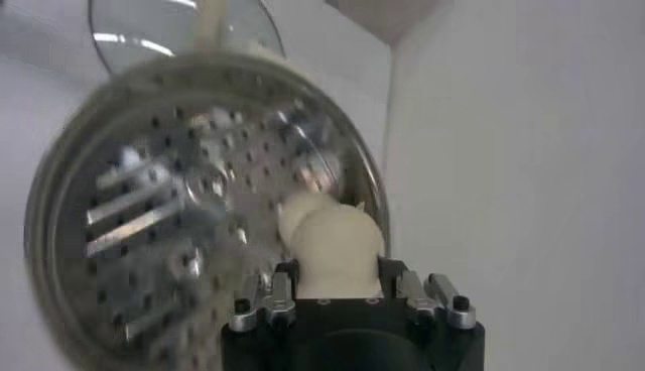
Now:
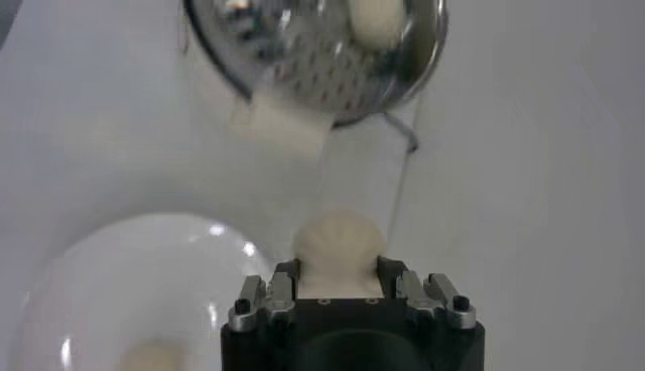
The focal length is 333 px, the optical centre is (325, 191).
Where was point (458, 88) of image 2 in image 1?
[411, 239]
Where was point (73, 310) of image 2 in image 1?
out of view
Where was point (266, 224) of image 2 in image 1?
out of view
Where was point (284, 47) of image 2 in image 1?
[198, 295]
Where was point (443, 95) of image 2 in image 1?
[397, 245]
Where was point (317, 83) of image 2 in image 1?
hidden
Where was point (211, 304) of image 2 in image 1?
out of view
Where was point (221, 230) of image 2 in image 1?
out of view
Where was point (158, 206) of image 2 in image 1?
out of view
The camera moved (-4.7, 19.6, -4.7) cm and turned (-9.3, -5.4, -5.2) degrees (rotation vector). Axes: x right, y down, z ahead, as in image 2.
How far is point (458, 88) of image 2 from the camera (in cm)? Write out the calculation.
Match in image 1: (411, 239)
Lens distortion: small
Corrected for the turn = (411, 239) rotated by (9.3, 5.4, 5.2) degrees = (442, 194)
Disparity in y = 194 − 88 = 106 px
Pixels from centre = 194 − 191 = 3 px
Depth = (focal length × move down − pixels from centre × move ahead) ÷ disparity = (333 × 19.6 − 3 × (-4.7)) ÷ 106 = (6526.8 − (-14.1)) ÷ 106 = 6540.9 ÷ 106 = 61.7 cm
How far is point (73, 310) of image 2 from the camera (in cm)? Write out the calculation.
Match in image 1: out of view, so can't triangulate
Depth by eye ≈ 39.0 cm
